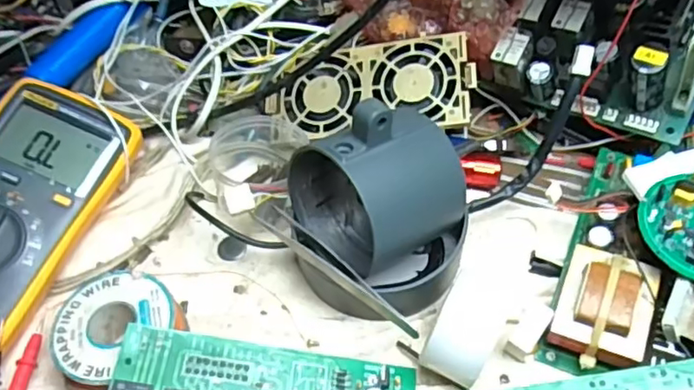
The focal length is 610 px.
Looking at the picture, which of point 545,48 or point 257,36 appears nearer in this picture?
point 545,48

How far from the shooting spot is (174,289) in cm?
38.9

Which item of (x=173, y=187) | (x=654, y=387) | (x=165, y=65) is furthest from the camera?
(x=165, y=65)

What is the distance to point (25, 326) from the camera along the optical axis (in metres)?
0.36

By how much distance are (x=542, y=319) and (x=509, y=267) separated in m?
0.05

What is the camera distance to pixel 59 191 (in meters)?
0.38

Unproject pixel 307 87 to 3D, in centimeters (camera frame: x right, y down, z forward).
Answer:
(-2.8, -7.6, 43.3)

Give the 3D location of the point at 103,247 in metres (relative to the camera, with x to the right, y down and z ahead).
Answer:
(-0.164, 0.035, 0.412)

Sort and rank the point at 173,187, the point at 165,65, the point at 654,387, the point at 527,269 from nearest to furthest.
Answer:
the point at 654,387, the point at 527,269, the point at 173,187, the point at 165,65

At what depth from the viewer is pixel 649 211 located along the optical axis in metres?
0.35

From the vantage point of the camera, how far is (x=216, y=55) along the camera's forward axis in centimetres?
43.0

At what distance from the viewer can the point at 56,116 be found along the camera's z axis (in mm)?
403

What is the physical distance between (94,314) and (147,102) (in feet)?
0.62

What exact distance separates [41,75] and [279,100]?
0.576 feet

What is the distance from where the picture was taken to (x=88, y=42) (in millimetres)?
467

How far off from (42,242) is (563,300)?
31.0 centimetres

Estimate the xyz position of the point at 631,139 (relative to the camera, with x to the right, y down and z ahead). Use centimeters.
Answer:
(19.3, -3.7, 41.5)

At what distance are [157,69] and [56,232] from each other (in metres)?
0.17

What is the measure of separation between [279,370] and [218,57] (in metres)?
0.22

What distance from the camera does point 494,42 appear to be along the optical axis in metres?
0.40

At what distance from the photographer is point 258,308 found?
38.2 centimetres

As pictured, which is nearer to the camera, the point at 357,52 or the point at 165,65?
the point at 357,52

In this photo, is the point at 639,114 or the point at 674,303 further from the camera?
the point at 639,114
